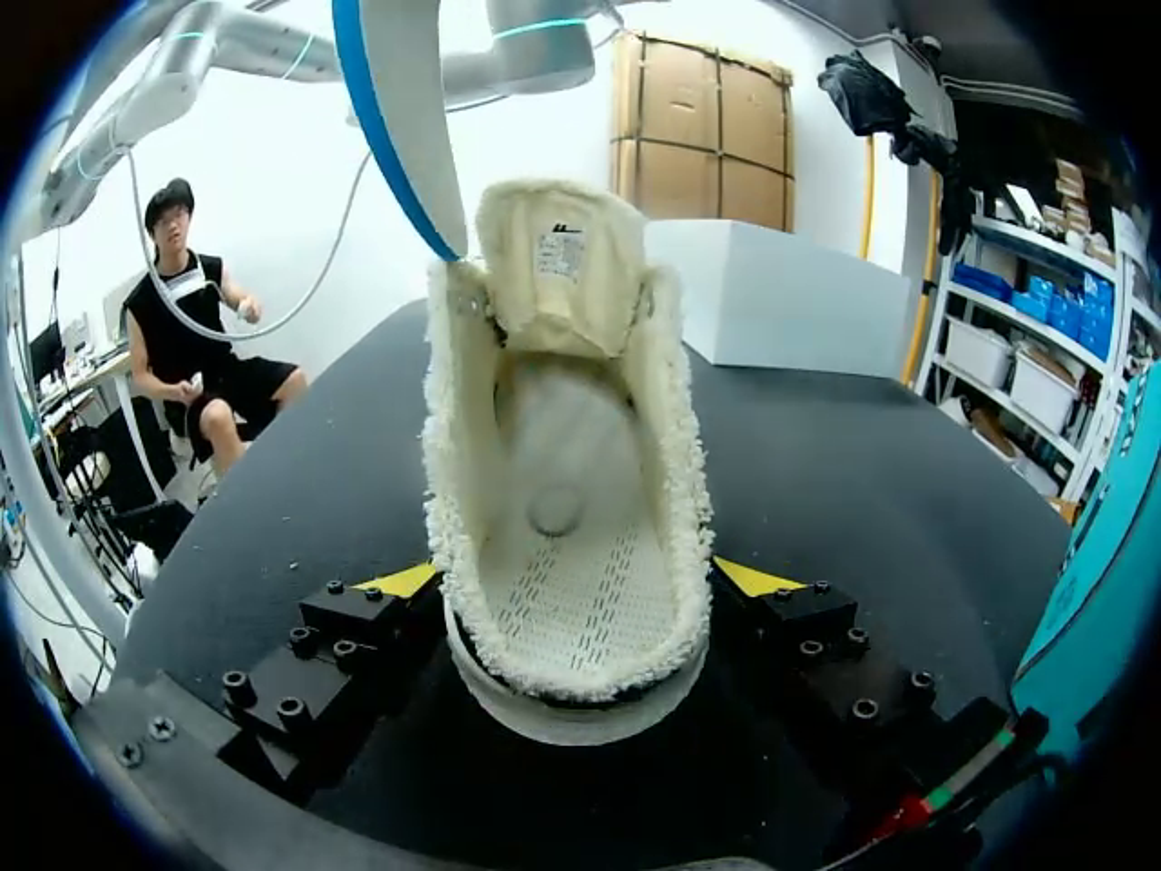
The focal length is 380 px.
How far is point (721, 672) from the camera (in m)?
0.097
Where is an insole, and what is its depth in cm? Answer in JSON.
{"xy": [577, 590], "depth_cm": 11.0}
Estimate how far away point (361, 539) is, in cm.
13.8
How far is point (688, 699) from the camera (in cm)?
9.0
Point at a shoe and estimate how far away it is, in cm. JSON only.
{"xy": [610, 507], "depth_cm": 14.1}
